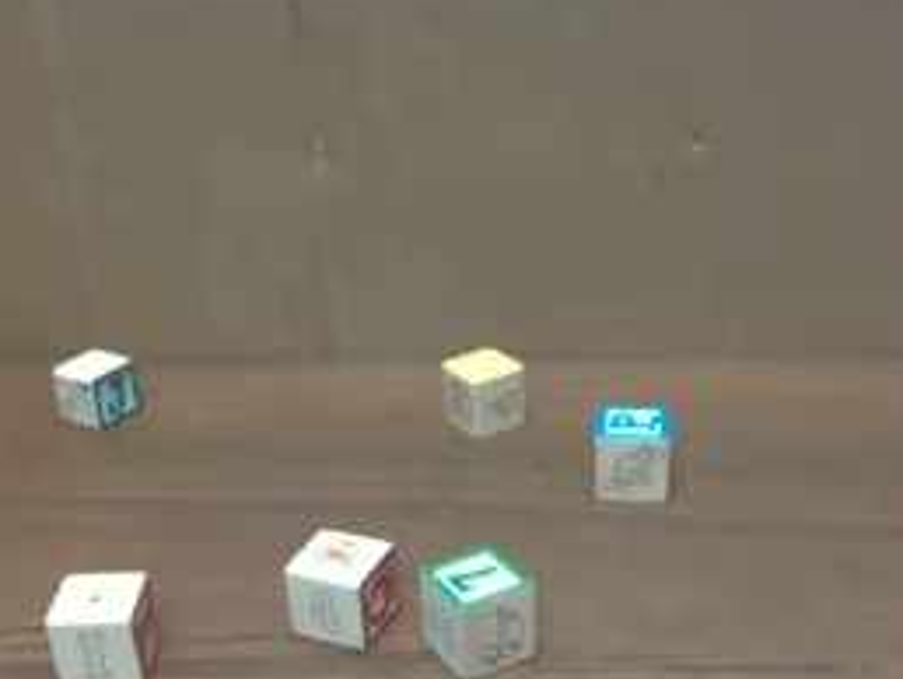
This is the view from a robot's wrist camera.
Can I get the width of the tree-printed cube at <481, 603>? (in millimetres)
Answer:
38 millimetres
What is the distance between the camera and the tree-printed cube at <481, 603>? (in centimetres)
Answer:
38.6 centimetres
